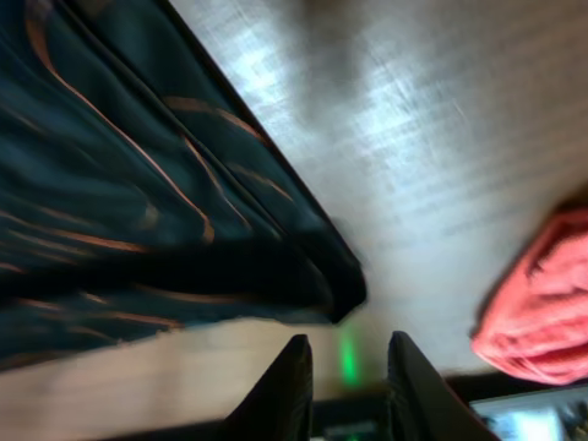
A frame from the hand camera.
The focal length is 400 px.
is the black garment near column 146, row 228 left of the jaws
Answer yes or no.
yes
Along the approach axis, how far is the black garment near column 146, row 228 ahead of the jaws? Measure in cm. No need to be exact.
That'd be 4 centimeters.
